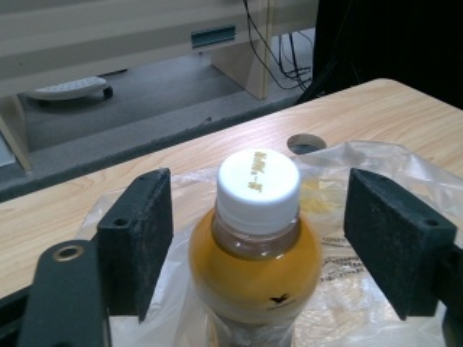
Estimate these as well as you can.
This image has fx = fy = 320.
Is the white cap located at <258, 177> less than 0.5 inches in width? no
The white cap located at <258, 177> remains still. In the picture, must the bottle travel down or up to get to it? up
